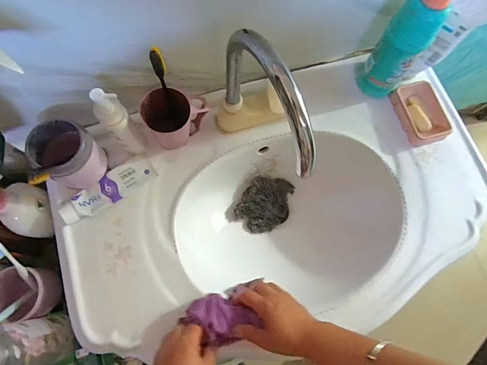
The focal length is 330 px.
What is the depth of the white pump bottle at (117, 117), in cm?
51.9
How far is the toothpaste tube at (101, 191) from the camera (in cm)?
56.7
